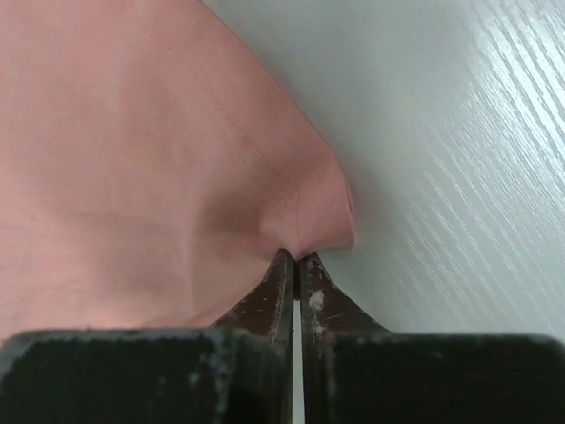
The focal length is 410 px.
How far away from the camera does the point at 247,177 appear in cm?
14.5

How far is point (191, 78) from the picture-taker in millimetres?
142

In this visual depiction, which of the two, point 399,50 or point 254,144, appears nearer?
point 399,50

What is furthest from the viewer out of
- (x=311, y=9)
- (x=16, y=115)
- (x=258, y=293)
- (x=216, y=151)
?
(x=16, y=115)

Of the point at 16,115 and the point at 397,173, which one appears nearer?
the point at 397,173

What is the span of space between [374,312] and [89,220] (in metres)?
0.12

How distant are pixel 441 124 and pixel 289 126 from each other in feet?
0.16

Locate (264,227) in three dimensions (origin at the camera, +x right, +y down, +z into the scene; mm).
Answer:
(-6, 6, 151)

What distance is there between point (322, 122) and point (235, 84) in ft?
0.10

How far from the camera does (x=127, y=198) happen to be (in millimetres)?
168

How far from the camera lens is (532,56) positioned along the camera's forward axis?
0.11m

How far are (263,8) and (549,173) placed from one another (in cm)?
10.0

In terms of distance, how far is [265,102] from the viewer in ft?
0.45

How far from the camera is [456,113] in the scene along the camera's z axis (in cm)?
11.9

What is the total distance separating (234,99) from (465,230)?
8.7 cm

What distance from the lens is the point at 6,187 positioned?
189 millimetres

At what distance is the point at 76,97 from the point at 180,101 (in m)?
0.05

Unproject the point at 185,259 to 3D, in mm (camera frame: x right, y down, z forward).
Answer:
(-39, 19, 166)

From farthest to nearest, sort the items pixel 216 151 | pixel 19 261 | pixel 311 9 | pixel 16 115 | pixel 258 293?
pixel 19 261, pixel 16 115, pixel 216 151, pixel 311 9, pixel 258 293

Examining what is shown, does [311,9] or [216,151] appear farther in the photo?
[216,151]

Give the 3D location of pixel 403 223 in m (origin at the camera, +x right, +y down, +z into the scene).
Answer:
(0.040, 0.004, 0.135)

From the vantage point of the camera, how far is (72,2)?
14.8 centimetres

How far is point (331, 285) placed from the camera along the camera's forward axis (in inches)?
4.20
